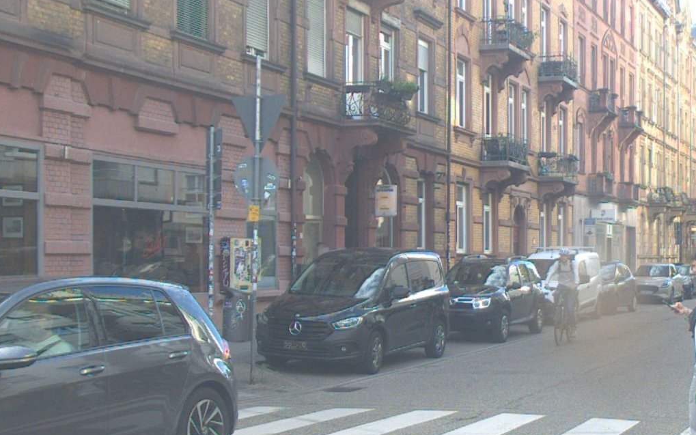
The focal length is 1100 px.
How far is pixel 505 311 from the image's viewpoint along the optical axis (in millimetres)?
22123

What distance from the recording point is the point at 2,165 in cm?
1750

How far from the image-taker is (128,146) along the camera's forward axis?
19306 millimetres

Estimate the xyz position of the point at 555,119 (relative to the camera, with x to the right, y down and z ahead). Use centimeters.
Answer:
(824, -376, 4349)

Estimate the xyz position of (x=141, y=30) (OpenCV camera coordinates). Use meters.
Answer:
(-3.49, -3.04, 19.56)

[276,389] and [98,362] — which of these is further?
[276,389]

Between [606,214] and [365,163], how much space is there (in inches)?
914

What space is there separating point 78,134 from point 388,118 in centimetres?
984

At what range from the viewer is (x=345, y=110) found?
26.3m

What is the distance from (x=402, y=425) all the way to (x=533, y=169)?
101 ft

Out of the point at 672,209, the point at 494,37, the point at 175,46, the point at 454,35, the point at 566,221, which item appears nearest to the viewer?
the point at 175,46

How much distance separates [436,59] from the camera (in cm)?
3211

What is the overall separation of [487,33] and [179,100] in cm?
1772

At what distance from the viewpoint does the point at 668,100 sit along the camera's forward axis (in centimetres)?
6719

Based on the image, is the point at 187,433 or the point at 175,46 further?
the point at 175,46

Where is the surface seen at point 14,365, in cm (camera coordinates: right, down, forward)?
(-191, 82, 659)

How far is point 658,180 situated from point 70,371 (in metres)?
60.4

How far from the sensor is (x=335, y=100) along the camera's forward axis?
84.9 ft

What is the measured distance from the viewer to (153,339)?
25.8ft

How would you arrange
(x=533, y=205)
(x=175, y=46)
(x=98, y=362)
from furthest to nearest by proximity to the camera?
(x=533, y=205) → (x=175, y=46) → (x=98, y=362)

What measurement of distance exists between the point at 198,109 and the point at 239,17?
2382mm

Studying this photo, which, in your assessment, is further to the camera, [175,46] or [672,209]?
[672,209]

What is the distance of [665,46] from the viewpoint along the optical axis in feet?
221
